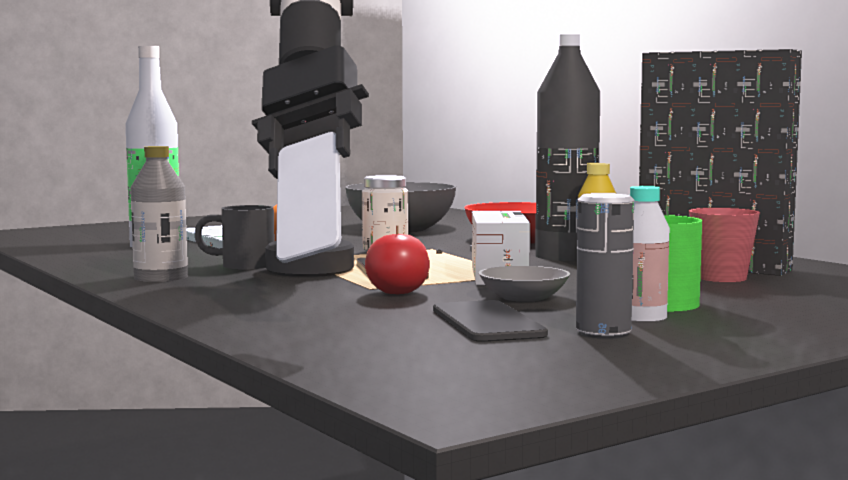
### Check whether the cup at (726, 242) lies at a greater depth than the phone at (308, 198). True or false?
True

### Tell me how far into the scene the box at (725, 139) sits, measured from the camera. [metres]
Roughly 1.41 meters from the viewpoint.

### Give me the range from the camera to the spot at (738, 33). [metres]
Maybe 1.60 meters.

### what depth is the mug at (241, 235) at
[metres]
Maybe 1.45 meters.

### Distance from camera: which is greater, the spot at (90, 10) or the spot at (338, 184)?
Farther: the spot at (90, 10)

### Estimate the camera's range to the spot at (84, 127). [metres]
Approximately 3.64 meters.

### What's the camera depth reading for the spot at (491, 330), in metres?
1.04 meters or so.

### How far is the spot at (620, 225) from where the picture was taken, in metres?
I'd estimate 1.02 meters.

